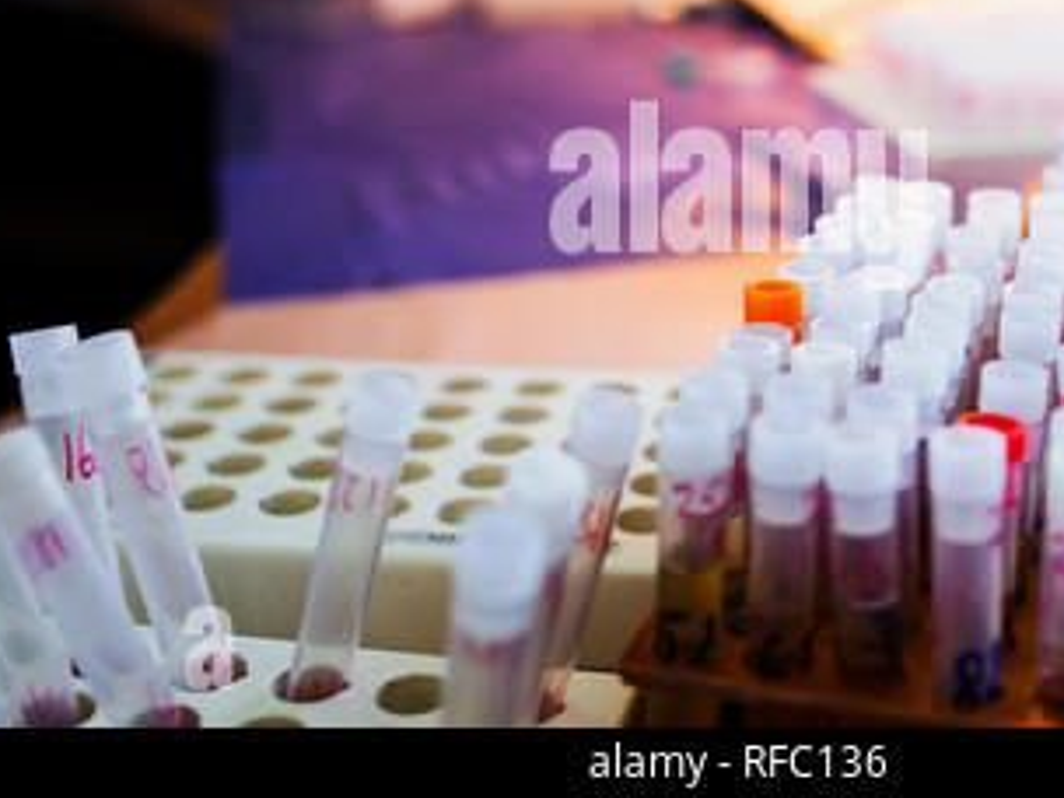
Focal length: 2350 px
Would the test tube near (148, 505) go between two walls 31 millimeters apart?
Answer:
Yes
